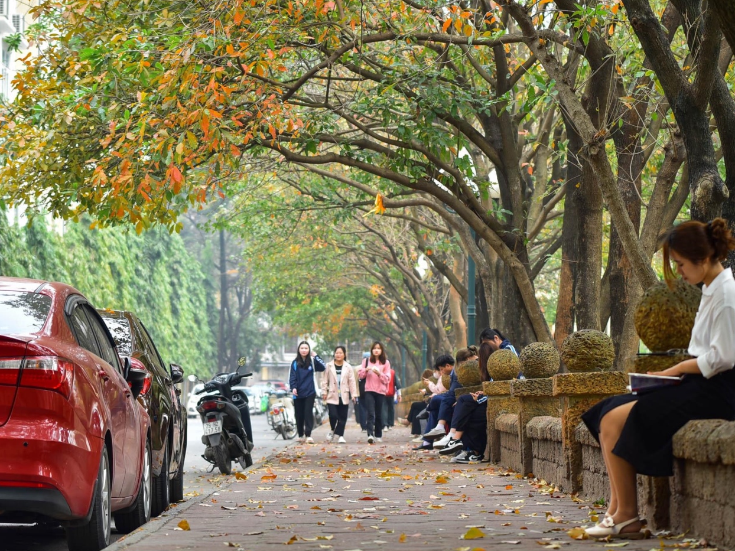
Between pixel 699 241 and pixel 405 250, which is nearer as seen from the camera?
pixel 699 241

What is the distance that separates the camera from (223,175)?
19.8 m

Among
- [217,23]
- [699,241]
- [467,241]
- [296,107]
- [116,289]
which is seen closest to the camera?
[699,241]

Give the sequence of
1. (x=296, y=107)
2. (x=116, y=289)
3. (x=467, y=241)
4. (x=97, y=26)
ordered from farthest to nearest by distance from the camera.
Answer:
(x=116, y=289) → (x=467, y=241) → (x=296, y=107) → (x=97, y=26)

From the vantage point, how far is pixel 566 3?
14580 mm

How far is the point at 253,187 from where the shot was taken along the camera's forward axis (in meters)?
31.6

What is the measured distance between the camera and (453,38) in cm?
1560

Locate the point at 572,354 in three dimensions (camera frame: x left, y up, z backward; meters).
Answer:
(-1.59, -0.61, -10.70)

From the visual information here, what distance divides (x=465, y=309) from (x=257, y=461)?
1847 centimetres

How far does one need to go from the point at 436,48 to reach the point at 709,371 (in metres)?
13.1

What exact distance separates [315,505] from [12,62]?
4445 cm

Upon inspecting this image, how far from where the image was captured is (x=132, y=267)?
188 feet

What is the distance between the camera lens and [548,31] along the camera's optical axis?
48.8ft

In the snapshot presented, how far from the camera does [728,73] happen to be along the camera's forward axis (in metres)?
19.1

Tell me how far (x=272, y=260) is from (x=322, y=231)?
7.34 meters

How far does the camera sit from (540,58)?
1379 cm

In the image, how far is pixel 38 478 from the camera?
746 cm

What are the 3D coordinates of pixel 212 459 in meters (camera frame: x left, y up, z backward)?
(1.85, -2.21, -16.42)

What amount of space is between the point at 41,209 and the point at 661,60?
34.9 metres

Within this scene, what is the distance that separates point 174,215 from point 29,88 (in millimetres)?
2691

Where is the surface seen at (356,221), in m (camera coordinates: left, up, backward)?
(0.32, 1.57, -39.59)

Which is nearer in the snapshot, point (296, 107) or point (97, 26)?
point (97, 26)

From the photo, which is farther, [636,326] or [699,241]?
[636,326]
